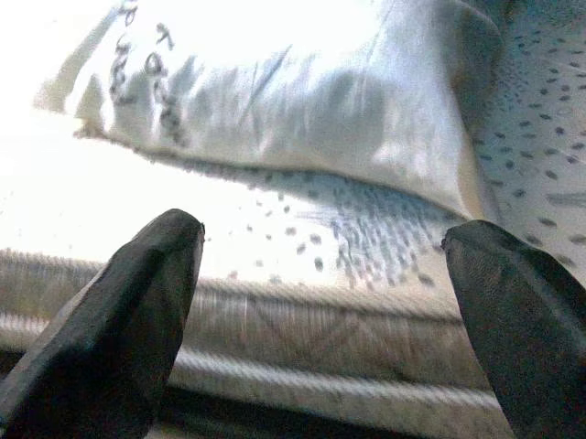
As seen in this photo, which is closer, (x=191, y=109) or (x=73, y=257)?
(x=191, y=109)

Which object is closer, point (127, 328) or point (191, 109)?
point (127, 328)

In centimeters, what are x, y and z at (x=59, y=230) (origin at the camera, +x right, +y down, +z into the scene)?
(-18.4, 1.0, 29.2)

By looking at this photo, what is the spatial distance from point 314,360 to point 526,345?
0.170m

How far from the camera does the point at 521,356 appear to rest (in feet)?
0.232

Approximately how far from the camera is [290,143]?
0.219m

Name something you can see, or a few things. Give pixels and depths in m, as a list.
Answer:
- pillow [302, 101]: 0.195 m

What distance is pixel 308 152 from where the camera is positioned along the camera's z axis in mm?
220

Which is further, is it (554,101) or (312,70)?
(554,101)

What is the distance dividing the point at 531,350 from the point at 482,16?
0.199 metres

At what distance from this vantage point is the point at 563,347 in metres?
0.061

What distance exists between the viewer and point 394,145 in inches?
7.37

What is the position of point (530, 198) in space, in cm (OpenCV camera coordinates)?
(14.5, -1.2, 22.7)

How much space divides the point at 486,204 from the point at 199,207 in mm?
195

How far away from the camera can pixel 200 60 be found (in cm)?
21.7

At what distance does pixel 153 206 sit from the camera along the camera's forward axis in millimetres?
292

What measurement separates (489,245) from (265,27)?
0.165 meters

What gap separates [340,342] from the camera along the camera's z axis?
0.702 feet
